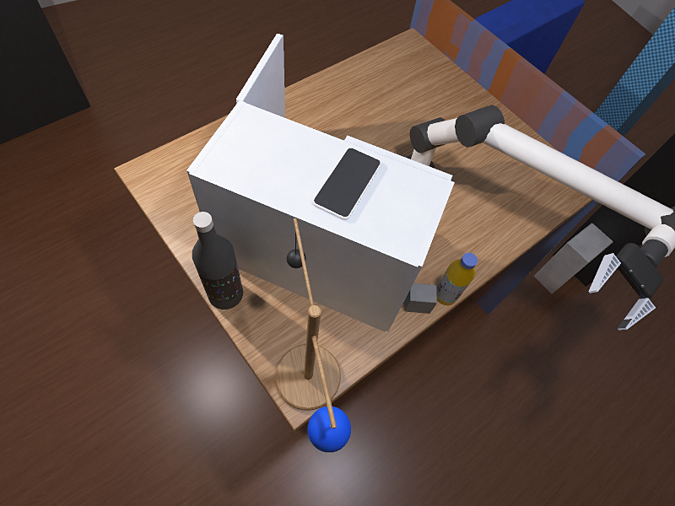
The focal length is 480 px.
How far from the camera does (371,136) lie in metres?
1.30

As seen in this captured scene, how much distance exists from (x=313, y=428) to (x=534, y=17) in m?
1.91

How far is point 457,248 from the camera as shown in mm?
1149

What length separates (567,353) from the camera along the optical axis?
2.00 metres

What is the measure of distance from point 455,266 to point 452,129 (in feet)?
0.93

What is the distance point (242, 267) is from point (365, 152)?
39.2 centimetres

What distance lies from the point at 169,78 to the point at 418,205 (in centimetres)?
220.0

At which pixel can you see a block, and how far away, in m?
(421, 298), 1.008 m

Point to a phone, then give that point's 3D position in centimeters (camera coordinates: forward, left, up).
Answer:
(347, 184), at (81.6, -1.7, 11.7)

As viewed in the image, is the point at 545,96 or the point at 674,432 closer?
the point at 545,96

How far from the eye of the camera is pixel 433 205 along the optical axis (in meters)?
0.82

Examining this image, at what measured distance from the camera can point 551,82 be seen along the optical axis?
1.25 meters

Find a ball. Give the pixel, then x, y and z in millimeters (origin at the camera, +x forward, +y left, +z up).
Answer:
(325,433), at (701, 18, -263)

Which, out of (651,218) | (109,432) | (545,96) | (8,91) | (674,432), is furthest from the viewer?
(8,91)

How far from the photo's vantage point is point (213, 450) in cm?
171.6

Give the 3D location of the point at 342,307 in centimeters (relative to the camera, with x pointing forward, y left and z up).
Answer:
(101.8, -1.0, -11.5)

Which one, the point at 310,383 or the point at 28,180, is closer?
the point at 310,383

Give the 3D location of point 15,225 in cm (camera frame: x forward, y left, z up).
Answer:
(207.8, 139.4, 11.9)

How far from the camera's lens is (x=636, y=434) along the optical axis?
1.86 m

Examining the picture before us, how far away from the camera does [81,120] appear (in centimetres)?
238.2
